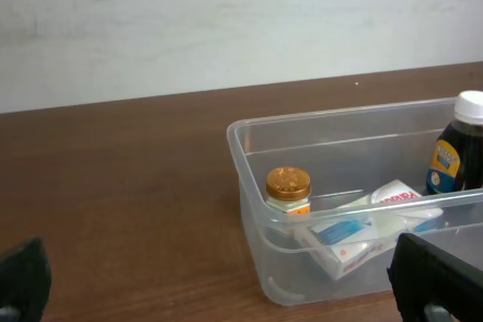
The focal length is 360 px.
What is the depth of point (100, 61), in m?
0.584
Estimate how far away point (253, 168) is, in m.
0.333
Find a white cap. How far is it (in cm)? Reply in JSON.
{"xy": [476, 102], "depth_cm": 30.7}
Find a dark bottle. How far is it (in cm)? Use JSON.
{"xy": [459, 165], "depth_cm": 32.5}
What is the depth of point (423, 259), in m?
0.081
